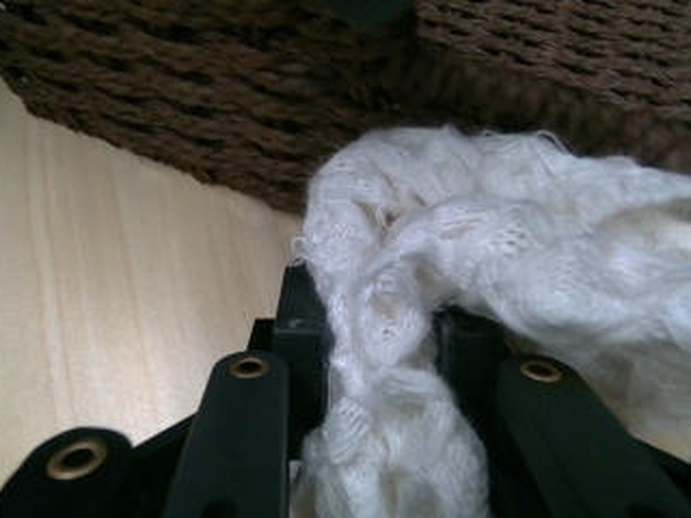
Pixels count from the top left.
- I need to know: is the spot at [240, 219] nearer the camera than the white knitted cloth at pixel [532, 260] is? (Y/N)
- N
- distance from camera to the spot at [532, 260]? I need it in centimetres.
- 7.2 centimetres
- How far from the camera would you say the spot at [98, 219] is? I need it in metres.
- 0.148 metres
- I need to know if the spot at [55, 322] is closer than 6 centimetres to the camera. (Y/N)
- N
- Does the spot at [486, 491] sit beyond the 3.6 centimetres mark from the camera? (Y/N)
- Y
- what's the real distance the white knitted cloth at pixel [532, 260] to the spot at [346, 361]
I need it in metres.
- 0.033 metres
